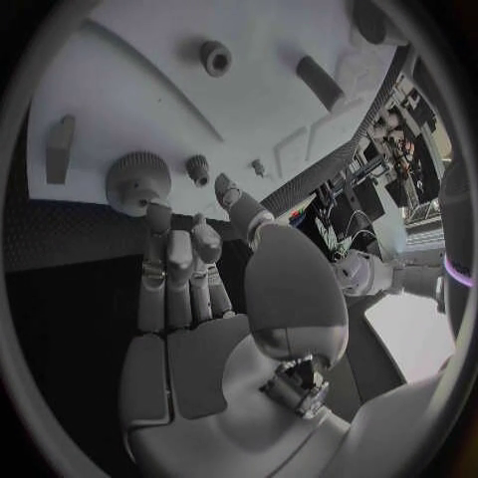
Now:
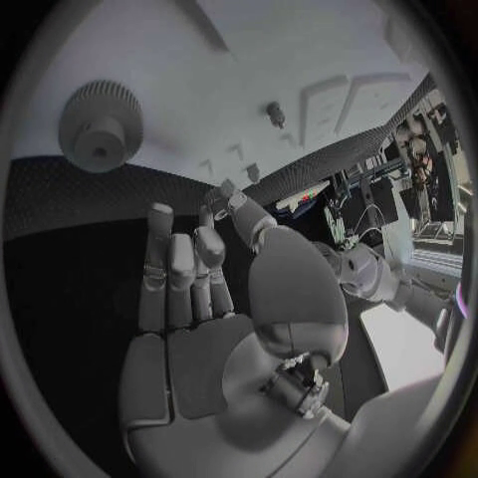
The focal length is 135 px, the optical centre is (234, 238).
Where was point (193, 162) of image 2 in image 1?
[201, 201]
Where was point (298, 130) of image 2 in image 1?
[277, 165]
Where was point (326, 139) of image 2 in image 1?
[302, 164]
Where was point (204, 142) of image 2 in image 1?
[209, 186]
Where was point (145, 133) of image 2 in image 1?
[170, 184]
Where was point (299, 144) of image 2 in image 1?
[280, 174]
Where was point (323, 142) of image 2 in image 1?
[300, 167]
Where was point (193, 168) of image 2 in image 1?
[200, 205]
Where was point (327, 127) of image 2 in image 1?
[300, 157]
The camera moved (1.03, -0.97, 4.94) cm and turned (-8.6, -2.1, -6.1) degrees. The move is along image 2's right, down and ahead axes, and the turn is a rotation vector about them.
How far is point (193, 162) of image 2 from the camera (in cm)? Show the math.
In image 1: (201, 201)
Lens distortion: too large to triangulate
Estimated depth ≈ 14.7 cm
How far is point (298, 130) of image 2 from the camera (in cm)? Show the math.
In image 1: (277, 165)
Lens distortion: too large to triangulate
Estimated depth ≈ 14.7 cm
